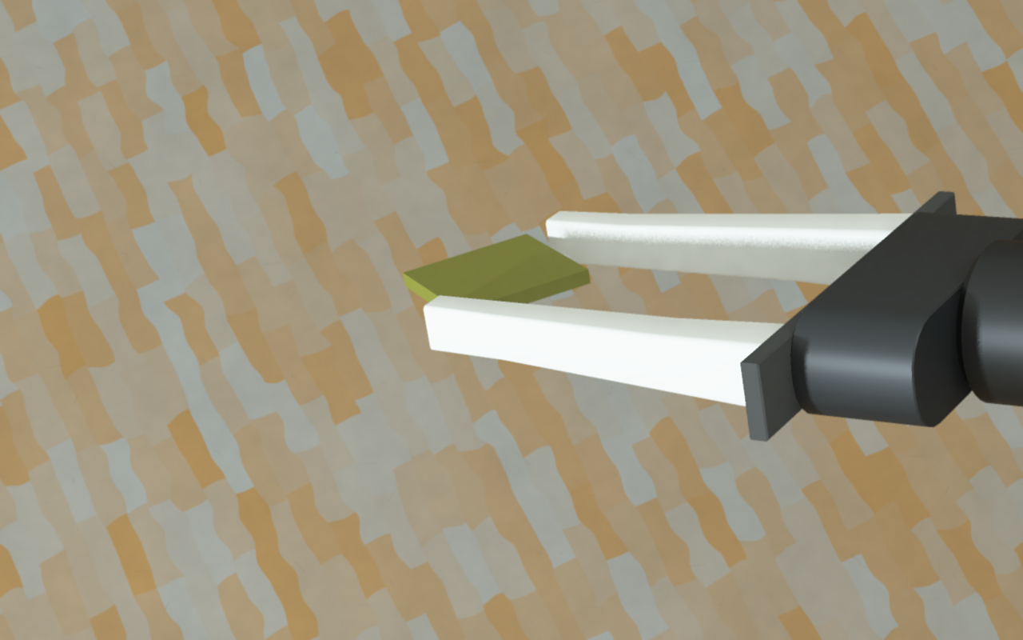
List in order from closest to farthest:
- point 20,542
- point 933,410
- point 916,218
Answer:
point 933,410
point 916,218
point 20,542

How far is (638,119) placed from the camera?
81.02 inches

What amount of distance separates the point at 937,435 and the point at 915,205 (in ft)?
0.58

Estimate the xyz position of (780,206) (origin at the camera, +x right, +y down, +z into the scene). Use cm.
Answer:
(19.6, -8.3, 202.1)

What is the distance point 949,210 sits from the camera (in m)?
0.86

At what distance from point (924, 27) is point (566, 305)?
34.1 cm

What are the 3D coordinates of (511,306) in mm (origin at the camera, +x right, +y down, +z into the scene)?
(0, -4, 843)

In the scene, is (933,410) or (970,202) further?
(970,202)

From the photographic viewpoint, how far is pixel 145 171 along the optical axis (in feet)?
6.84

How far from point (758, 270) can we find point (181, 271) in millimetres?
1220

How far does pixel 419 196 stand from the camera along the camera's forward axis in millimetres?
2053

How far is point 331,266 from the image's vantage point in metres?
2.04

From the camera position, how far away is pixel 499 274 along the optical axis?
885mm

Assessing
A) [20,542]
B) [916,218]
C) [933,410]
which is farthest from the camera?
[20,542]

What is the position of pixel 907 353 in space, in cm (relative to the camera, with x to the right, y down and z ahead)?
(10.8, 0.9, 75.9)

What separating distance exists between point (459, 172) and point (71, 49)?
1.059 feet

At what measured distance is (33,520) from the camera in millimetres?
1991

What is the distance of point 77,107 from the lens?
2.11m

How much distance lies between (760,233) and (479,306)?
93 mm

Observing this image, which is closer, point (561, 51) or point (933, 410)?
point (933, 410)

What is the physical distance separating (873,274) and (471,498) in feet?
3.87

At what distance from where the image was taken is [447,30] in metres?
2.10
